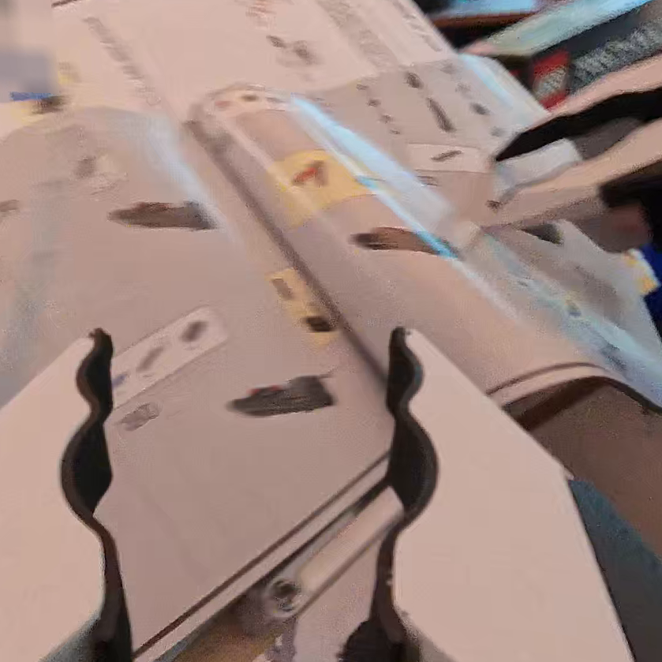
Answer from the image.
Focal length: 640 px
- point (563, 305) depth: 32.8 centimeters
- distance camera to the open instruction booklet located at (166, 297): 24.0 centimeters
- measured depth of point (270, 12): 38.4 centimeters
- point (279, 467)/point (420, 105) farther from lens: point (420, 105)
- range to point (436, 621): 6.9 centimeters
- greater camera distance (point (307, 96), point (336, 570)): point (307, 96)
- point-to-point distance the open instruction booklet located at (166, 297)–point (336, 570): 12.2 centimeters
